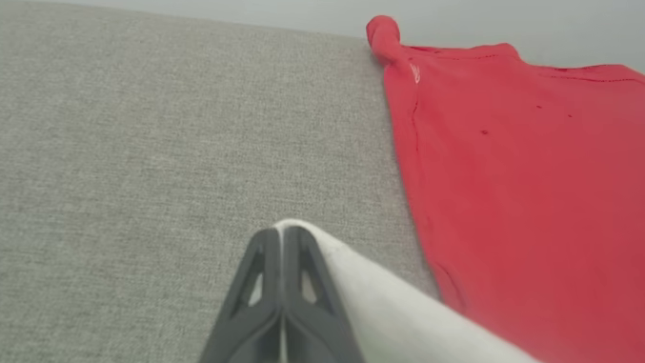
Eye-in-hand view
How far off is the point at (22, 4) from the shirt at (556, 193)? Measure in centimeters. 37.2 centimeters
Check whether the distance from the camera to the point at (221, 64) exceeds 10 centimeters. yes
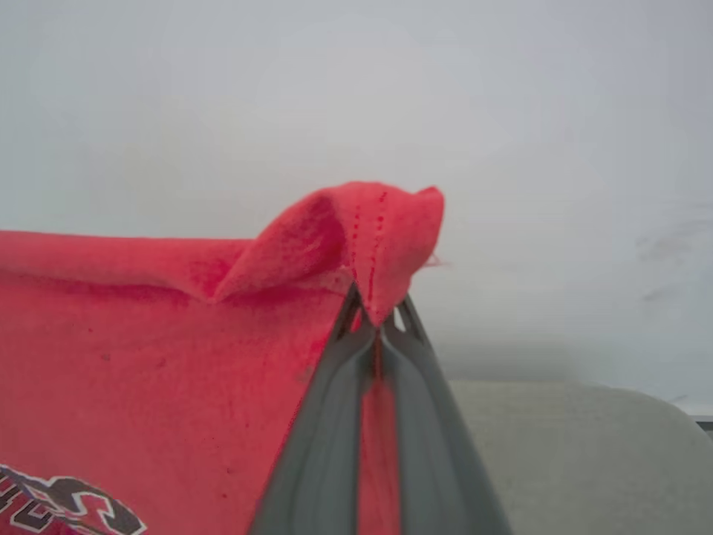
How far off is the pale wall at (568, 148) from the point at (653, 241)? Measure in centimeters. 18.0 centimeters
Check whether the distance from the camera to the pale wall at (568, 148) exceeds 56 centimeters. no
